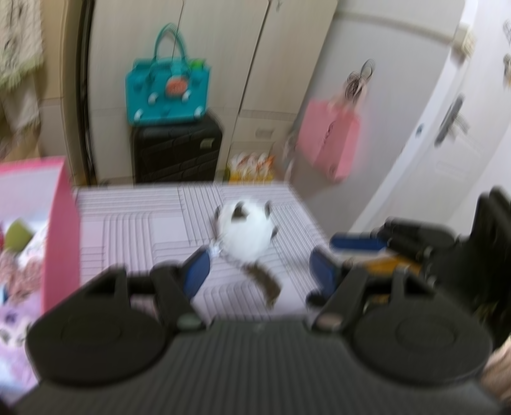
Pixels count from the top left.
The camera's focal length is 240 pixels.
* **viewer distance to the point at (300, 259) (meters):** 0.36
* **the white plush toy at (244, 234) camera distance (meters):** 0.30
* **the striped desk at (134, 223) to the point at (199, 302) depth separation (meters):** 0.06
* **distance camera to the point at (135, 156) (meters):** 0.81
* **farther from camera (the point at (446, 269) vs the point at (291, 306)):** point at (291, 306)
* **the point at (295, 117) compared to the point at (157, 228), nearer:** point at (157, 228)
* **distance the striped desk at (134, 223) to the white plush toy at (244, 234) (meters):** 0.17
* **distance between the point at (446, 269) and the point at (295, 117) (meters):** 1.25
